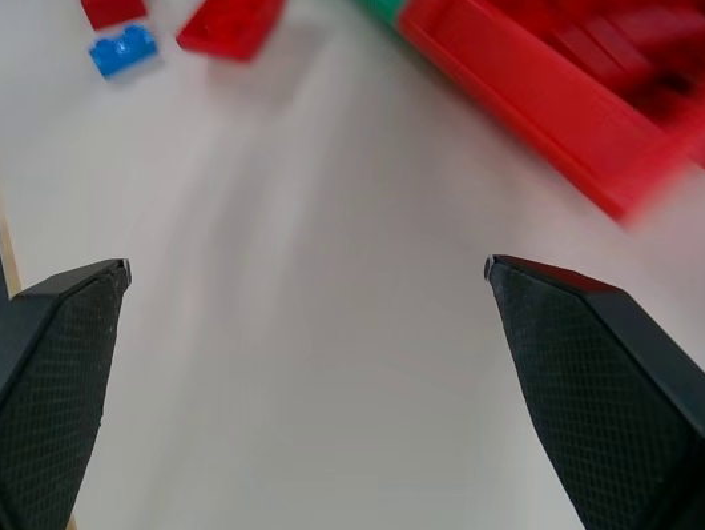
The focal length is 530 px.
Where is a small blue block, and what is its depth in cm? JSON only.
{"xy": [113, 53], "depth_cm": 26.6}
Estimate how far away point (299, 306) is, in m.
0.192
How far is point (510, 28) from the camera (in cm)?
19.0
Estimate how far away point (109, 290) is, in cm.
9.3
